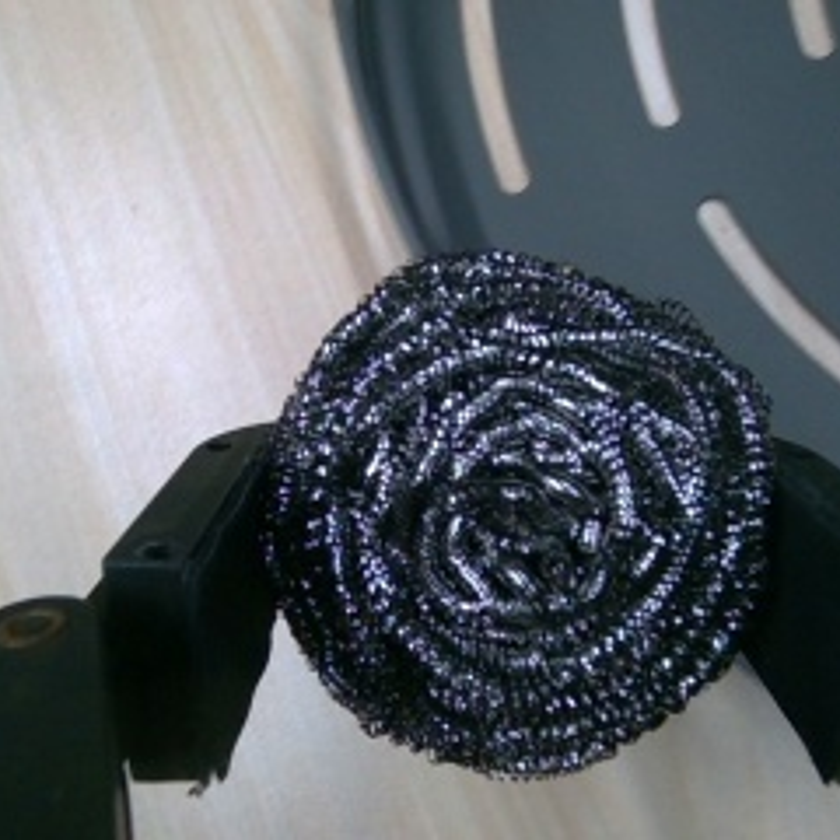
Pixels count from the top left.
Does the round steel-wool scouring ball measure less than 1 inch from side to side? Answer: nope
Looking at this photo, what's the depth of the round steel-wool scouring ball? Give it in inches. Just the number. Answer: 2.6
